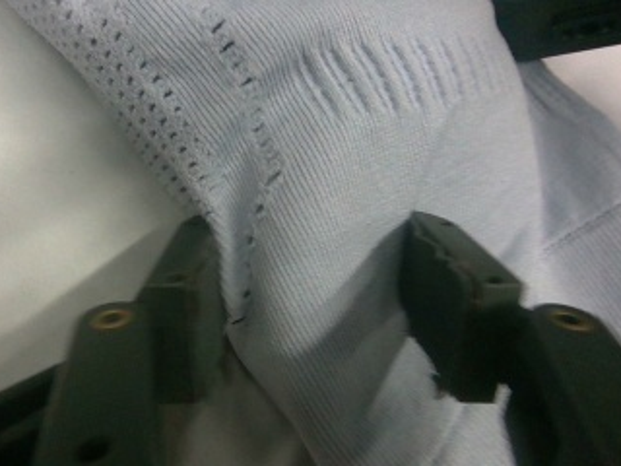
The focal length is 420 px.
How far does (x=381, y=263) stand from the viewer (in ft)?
0.319

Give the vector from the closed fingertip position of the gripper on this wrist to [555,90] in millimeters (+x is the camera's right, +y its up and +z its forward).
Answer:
(97, 64, 61)

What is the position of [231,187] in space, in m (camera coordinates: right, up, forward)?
(-0.017, 0.010, 0.091)

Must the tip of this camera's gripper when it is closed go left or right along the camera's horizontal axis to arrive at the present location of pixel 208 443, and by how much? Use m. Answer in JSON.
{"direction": "left", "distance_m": 0.023}

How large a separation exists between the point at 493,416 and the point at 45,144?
130mm

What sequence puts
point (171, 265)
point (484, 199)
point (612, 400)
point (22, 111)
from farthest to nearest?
point (484, 199) > point (22, 111) > point (171, 265) > point (612, 400)

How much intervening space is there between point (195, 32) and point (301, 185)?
3.9cm

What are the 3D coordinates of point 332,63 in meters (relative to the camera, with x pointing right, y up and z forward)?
(0.005, 0.037, 0.093)

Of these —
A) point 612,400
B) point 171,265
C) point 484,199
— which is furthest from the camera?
point 484,199

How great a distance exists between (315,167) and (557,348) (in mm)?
54

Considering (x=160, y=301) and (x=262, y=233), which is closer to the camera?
(x=160, y=301)

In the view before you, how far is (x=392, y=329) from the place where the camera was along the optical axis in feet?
0.322

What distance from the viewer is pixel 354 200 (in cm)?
9.4

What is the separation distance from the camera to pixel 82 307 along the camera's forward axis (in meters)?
0.091

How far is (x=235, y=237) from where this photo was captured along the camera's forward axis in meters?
0.091

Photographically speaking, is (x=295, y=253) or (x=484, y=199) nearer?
(x=295, y=253)

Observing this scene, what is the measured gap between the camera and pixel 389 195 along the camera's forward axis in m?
0.099

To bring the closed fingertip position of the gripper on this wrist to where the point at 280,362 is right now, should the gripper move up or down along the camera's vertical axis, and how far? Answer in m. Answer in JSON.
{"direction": "down", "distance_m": 0.020}

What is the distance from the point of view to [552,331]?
0.067 metres

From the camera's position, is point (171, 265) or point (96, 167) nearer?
point (171, 265)

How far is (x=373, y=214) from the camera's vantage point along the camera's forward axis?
3.82 inches

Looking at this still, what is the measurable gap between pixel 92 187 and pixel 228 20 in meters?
0.052

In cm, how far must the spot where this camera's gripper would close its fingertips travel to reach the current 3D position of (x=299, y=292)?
2.5

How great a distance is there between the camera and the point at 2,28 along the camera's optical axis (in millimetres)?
105

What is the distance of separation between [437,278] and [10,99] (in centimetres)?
10.9

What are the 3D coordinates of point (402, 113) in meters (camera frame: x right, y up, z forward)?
(0.021, 0.028, 0.101)

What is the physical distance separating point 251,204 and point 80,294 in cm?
4.5
